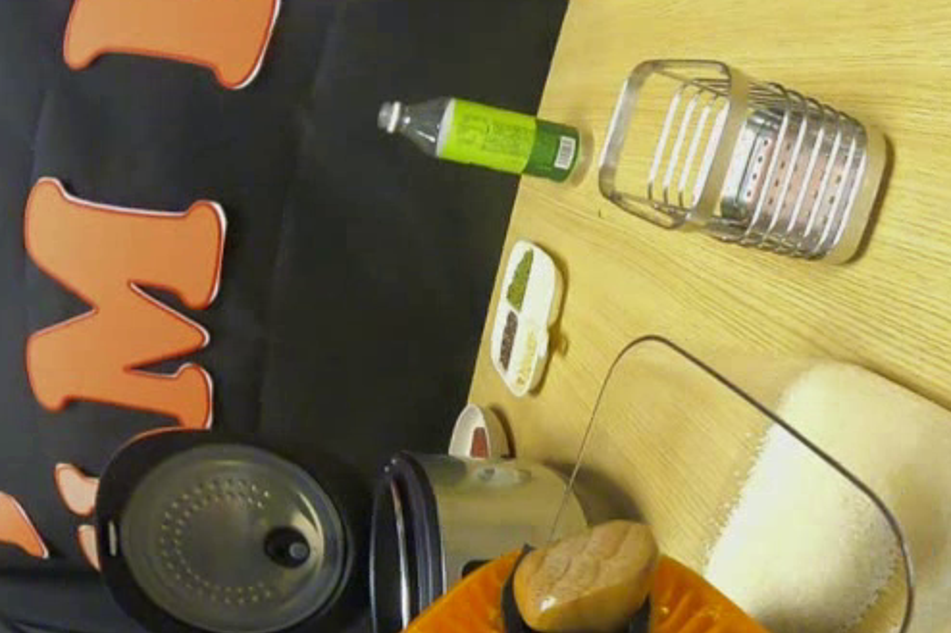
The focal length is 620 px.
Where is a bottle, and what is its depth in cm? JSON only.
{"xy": [462, 131], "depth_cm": 53.0}
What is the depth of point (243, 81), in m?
0.67
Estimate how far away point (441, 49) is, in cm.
73.2
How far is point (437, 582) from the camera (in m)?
0.28
